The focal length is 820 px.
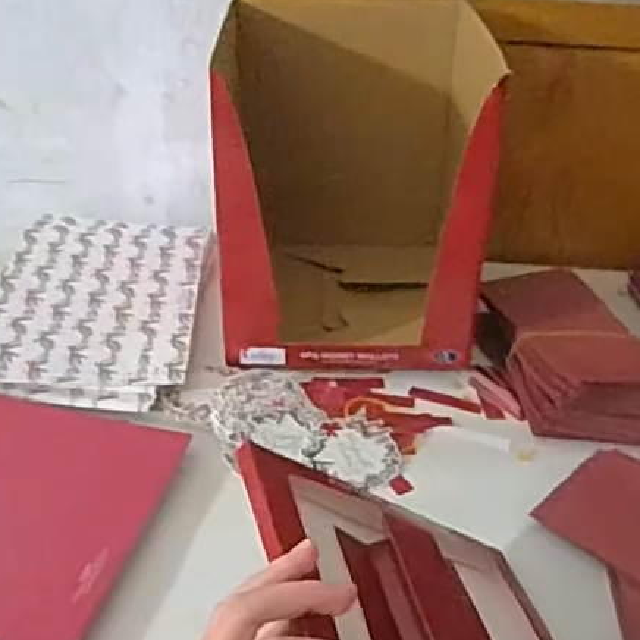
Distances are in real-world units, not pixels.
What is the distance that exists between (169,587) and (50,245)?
1.372ft

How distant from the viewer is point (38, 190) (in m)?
0.864

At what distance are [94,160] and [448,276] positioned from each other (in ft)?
1.342

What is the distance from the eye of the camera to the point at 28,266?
2.479 ft

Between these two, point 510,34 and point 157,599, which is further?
point 510,34

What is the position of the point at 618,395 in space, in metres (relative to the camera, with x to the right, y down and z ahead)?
(0.224, 0.057, 0.610)

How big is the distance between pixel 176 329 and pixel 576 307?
361mm

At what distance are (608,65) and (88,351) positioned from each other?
0.563 meters

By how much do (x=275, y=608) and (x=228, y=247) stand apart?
35.3 centimetres

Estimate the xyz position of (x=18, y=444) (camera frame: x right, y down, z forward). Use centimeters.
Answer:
(-20.9, 8.6, 56.5)

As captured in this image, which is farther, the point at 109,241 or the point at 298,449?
the point at 109,241

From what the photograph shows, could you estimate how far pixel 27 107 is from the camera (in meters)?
0.842

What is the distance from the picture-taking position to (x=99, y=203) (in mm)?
861

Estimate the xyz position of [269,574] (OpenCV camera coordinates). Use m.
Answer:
(-0.020, 0.102, 0.323)

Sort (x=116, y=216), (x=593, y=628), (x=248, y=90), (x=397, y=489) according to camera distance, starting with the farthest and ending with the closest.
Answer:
1. (x=116, y=216)
2. (x=248, y=90)
3. (x=397, y=489)
4. (x=593, y=628)

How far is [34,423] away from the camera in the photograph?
585 mm

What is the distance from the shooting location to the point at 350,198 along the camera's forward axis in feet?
2.660

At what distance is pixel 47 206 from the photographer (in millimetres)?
865

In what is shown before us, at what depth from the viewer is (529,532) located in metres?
0.530

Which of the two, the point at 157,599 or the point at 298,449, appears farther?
the point at 298,449

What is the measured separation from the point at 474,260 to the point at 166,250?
12.43 inches

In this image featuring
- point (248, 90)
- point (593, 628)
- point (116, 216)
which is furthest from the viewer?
point (116, 216)

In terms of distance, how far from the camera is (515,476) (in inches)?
22.75
